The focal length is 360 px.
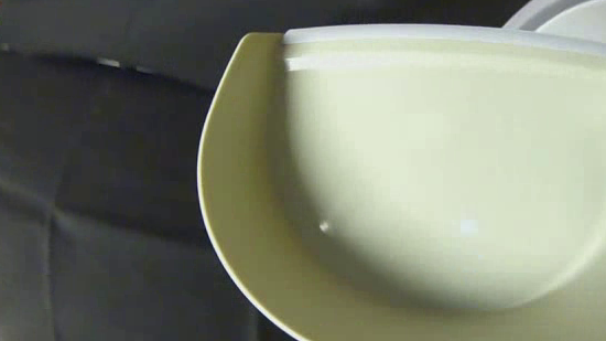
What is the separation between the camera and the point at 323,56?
0.16m

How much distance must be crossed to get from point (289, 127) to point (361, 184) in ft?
0.15

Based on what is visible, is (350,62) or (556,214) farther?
(350,62)

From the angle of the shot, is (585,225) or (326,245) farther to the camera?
(326,245)

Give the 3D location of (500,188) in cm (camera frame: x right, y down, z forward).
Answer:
(7.7, 0.8, 12.3)

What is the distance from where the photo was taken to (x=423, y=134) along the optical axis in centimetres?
13.8

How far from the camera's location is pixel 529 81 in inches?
4.69

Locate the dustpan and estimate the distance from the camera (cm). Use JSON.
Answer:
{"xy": [462, 187], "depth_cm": 13.0}

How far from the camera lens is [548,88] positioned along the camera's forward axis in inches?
4.54

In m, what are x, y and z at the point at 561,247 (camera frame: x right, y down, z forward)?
(0.100, 0.036, 0.108)

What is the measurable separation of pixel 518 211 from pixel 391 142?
0.06 m

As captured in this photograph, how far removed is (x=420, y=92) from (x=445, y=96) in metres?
0.01

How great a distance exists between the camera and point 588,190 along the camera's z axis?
0.10m

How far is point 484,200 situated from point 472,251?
2.4 cm

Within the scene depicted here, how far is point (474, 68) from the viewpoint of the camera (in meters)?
0.13

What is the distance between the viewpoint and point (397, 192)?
0.14 metres

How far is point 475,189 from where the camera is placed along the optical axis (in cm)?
12.7
